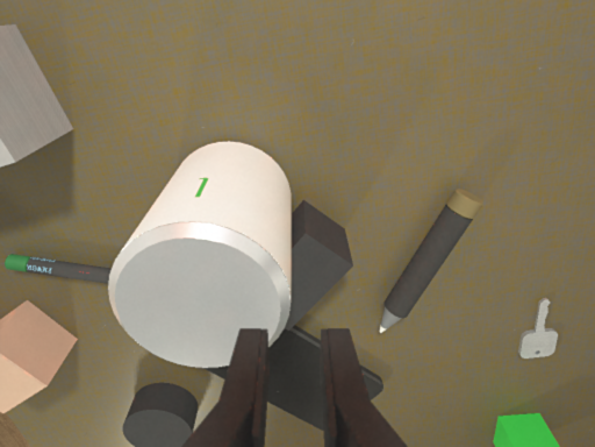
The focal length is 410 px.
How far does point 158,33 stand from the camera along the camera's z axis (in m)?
0.220

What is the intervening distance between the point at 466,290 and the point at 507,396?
0.126 meters

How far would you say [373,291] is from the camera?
30.1 cm

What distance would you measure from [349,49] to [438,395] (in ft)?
0.942

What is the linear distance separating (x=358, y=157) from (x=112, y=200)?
0.519 ft

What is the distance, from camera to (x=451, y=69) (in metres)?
0.230

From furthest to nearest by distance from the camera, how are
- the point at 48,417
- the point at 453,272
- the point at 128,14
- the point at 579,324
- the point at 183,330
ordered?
the point at 48,417 → the point at 579,324 → the point at 453,272 → the point at 128,14 → the point at 183,330

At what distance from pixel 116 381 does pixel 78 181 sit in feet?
0.580

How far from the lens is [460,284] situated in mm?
298

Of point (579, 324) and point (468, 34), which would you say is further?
point (579, 324)

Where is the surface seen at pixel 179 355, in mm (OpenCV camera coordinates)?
(-51, 57, 179)

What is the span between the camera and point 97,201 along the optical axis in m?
0.265

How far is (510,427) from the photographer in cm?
35.4

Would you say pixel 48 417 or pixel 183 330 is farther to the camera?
pixel 48 417

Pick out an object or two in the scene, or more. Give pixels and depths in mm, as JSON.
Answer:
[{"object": "can", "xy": [208, 257], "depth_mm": 156}, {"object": "key", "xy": [538, 336], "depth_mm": 318}, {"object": "pen", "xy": [57, 268], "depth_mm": 277}, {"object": "marker", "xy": [430, 255], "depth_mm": 266}, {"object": "cap", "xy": [160, 416], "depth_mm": 322}, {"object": "cube", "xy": [29, 353], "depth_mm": 280}]

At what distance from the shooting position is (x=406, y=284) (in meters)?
0.279

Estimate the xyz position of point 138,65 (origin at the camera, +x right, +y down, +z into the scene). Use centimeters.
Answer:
(-8.7, -8.6, 22.7)

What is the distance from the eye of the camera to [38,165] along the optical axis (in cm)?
25.3
